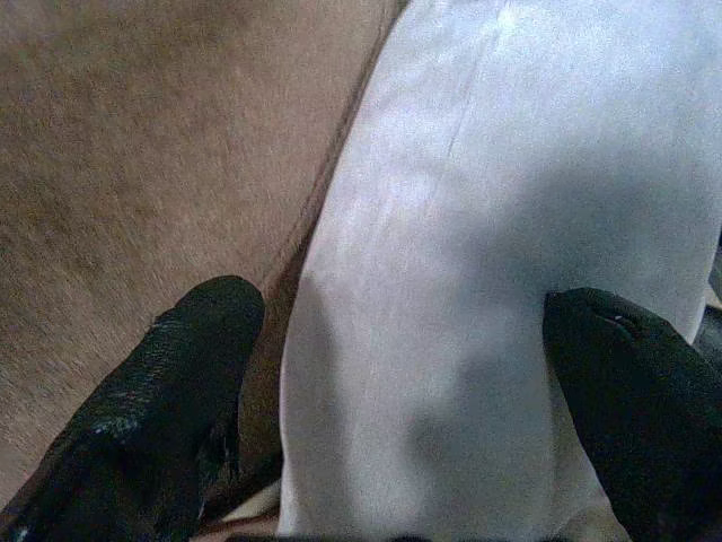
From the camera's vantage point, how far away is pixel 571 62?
0.119 meters

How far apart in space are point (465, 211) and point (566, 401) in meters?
0.048

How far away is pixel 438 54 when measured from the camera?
13.8cm

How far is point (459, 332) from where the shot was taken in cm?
10.6

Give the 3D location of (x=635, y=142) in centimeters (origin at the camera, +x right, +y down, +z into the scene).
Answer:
(6.5, -3.1, 11.0)

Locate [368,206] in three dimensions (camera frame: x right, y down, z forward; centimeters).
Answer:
(0.1, -1.8, 12.6)

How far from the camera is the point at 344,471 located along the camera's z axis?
0.349ft

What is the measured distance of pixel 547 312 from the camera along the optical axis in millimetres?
105

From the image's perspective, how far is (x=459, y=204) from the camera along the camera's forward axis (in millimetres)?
113

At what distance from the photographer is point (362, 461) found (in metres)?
0.105

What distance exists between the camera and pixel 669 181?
0.365ft

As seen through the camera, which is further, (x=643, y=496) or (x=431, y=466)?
(x=431, y=466)

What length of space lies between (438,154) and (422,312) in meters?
0.043

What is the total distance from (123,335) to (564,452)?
11.4cm

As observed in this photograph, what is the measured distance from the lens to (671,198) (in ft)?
0.365

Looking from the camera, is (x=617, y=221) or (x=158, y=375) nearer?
(x=158, y=375)

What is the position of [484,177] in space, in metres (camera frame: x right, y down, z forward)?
(0.029, -0.023, 0.113)

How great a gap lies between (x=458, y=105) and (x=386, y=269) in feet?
0.165

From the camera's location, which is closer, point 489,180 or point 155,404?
point 155,404

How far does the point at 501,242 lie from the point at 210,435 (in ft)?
0.241
